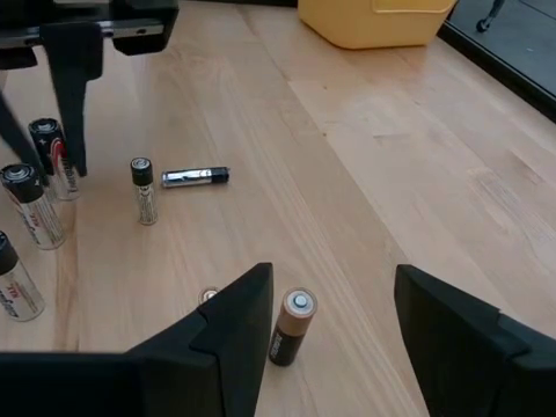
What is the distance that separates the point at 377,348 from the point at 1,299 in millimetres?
172

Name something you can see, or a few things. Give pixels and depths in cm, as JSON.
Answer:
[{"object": "copper-topped battery", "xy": [290, 327], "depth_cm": 15.2}]

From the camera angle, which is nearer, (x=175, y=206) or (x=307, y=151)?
(x=175, y=206)

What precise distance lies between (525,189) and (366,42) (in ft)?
0.846

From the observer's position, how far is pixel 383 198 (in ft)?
0.902

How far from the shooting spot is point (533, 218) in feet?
0.938

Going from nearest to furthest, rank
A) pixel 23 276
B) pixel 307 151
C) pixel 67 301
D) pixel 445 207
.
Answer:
pixel 23 276 → pixel 67 301 → pixel 445 207 → pixel 307 151

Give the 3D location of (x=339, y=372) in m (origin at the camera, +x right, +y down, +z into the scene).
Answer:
(0.030, 0.080, 0.180)

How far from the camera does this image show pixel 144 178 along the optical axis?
200mm

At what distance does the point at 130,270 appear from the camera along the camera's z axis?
203mm

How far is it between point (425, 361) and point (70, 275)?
0.179 metres

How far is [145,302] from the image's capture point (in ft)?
0.628

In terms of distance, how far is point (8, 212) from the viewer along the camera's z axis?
218 millimetres

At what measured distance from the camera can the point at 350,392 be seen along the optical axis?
174 mm

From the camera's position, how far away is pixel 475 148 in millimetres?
347

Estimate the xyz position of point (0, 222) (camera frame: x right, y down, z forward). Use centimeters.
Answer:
(-15.1, 0.8, 21.2)

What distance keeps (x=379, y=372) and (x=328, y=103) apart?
25.5 centimetres

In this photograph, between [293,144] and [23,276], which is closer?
[23,276]
